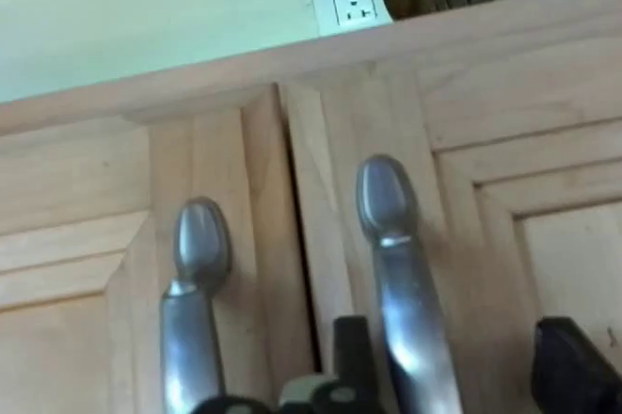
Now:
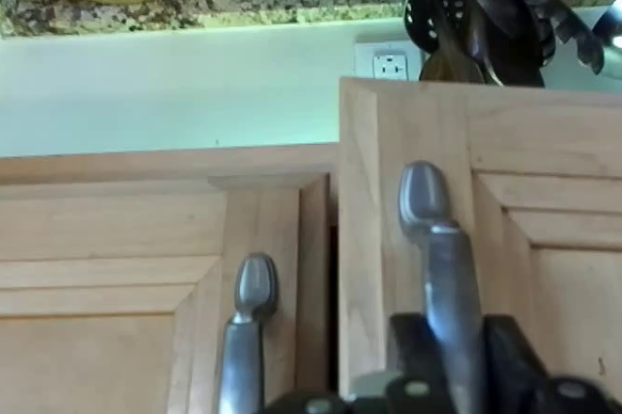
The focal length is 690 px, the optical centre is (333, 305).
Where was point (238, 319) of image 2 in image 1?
[176, 290]
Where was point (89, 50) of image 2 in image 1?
[9, 6]
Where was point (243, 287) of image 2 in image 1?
[184, 245]
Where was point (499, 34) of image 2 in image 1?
out of view
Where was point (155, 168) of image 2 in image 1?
[60, 113]
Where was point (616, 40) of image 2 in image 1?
out of view
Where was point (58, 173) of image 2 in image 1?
out of view
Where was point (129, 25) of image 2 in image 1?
out of view
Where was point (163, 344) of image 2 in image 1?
[97, 333]
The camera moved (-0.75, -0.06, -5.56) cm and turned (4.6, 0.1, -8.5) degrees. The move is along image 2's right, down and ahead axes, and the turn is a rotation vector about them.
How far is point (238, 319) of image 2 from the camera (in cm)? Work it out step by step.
In image 1: (176, 290)
Lens distortion: small
Corrected for the turn = (176, 290) rotated by (-4.6, -0.1, 8.5) degrees = (175, 322)
Shift in x = 175 − 238 = -63 px
Pixels from centre = 175 − 333 = -158 px
Depth = (focal length × move right − pixels from centre × move ahead) ÷ shift = (690 × (-0.75) − (-158) × (-5.56)) ÷ (-63) = (-517.5 − 878.48) ÷ (-63) = -1395.98 ÷ (-63) = 22.2 cm
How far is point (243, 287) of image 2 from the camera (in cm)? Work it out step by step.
In image 1: (184, 245)
Lens distortion: small
Corrected for the turn = (184, 245) rotated by (-4.6, -0.1, 8.5) degrees = (190, 279)
Shift in x = 190 − 243 = -53 px
Pixels from centre = 190 − 333 = -143 px
Depth = (focal length × move right − pixels from centre × move ahead) ÷ shift = (690 × (-0.75) − (-143) × (-5.56)) ÷ (-53) = (-517.5 − 795.08) ÷ (-53) = -1312.58 ÷ (-53) = 24.8 cm
